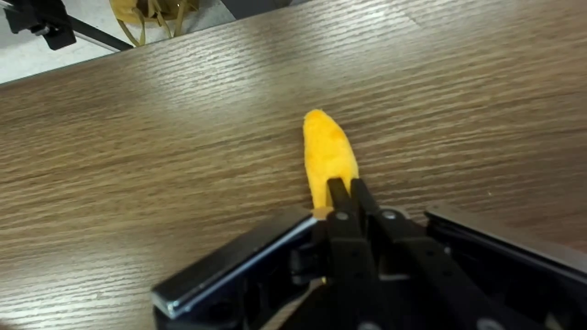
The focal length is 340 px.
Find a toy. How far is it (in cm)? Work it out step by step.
Pixel: (325, 146)
Endpoints: (305, 166), (355, 157)
Size in pixels = √((355 - 305)² + (166 - 157)²) = 51 px
True size ≈ 2.7 cm
Distance from the camera = focal length × true size / size in pixels = 340 × 2.7 / 51 = 18.0 cm
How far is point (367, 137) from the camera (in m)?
0.193
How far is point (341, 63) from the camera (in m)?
0.189
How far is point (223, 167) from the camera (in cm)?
20.5
